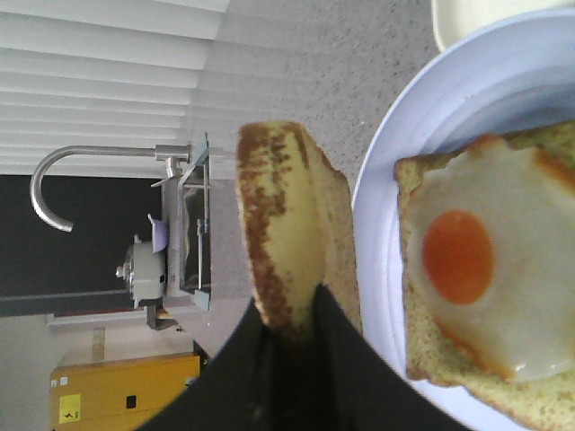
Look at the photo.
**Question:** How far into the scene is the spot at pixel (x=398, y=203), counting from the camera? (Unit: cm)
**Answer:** about 24.5 centimetres

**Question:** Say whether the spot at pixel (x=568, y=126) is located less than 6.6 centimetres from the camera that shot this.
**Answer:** nope

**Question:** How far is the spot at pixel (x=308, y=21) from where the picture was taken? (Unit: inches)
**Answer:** about 16.9 inches

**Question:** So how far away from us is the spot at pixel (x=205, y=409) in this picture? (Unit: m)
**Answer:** about 0.066 metres

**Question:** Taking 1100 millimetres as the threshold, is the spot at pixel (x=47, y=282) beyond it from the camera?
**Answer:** yep

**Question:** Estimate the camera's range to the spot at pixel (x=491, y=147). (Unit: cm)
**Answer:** about 17.6 centimetres

